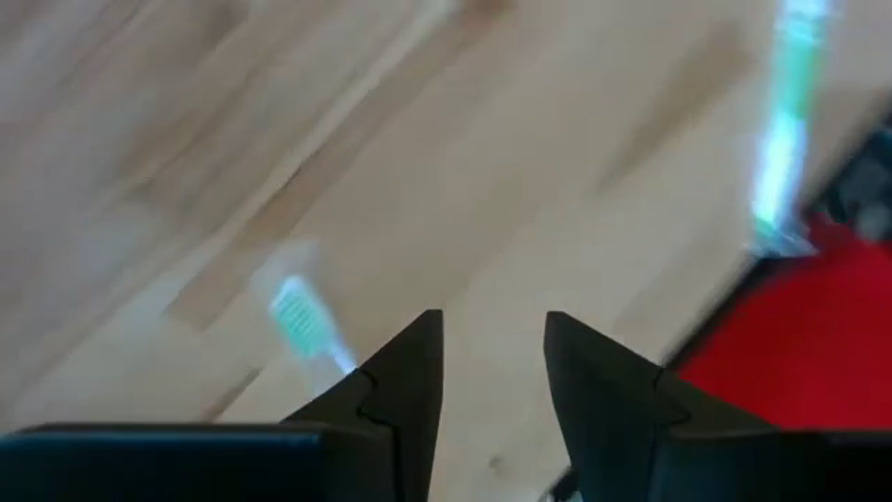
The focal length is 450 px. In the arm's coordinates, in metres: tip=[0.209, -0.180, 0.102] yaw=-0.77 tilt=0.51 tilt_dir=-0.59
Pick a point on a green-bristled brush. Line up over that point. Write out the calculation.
Green-bristled brush: at (304, 321)
Going straight down, the gripper lands at: (366, 251)
Error right in the picture ≈ -0.027 m
Error up in the picture ≈ -0.026 m
Picture right, in the arm's axes = (cos(yaw), sin(yaw)) = (cos(-0.77), sin(-0.77)) = (0.718, -0.696)
Picture up, in the arm's axes = (-sin(yaw), cos(yaw)) = (0.696, 0.718)
Move = error right × picture right + error up × picture up = -0.027 × (0.718, -0.696) + (-0.026) × (0.696, 0.718) = (-0.037, 0.000) m
New position = tip + move = (0.209, -0.180) + (-0.037, 0.000) = (0.172, -0.180) m
Distance to move = √((-0.037)² + 0.000²) = 0.037 m
Already lined up (within 0.02 m)? 0.037 ≥ 0.02, so no
